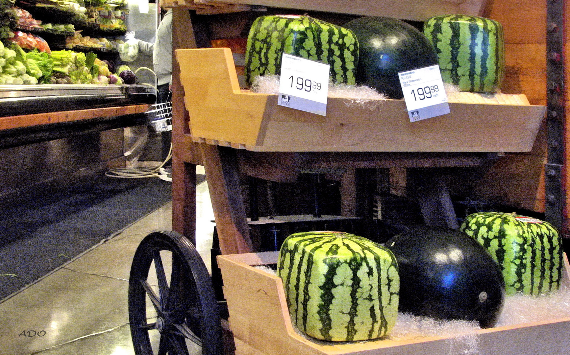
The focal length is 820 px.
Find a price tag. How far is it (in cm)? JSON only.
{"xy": [304, 84], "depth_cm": 133.5}
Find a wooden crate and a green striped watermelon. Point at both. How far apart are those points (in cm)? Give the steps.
Wooden crate: at (341, 122), depth ≈ 139.2 cm
Green striped watermelon: at (339, 286), depth ≈ 128.7 cm
Offset across the image ≈ 26.6 cm
Depth offset = 139.2 - 128.7 = 10.5 cm
Straight-line distance = √(offset across the image² + depth offset²) = √(26.6² + 10.5²) = 28.6 cm
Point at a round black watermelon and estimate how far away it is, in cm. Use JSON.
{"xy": [447, 275], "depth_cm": 141.9}
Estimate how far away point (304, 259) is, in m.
1.322
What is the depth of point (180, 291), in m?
1.662
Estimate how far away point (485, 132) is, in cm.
155.8
